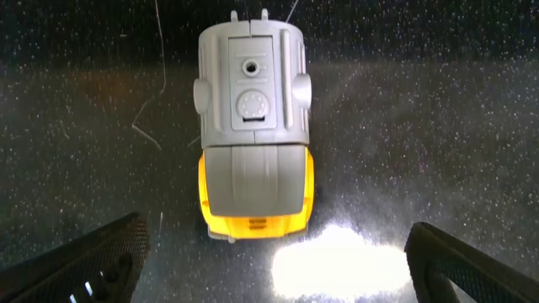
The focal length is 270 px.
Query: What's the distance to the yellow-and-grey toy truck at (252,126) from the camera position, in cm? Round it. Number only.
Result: 10
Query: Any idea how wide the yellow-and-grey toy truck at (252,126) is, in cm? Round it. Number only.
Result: 4
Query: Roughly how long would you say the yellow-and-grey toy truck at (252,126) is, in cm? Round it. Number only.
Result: 9
